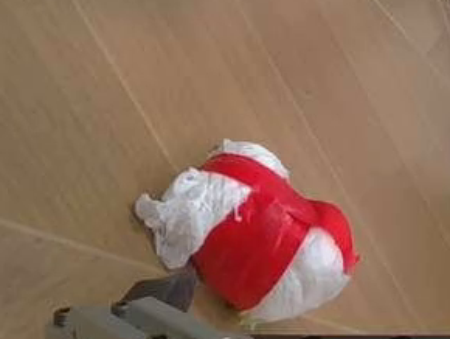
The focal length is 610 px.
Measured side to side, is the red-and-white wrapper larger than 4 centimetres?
yes
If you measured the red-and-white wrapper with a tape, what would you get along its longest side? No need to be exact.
8 centimetres end to end.
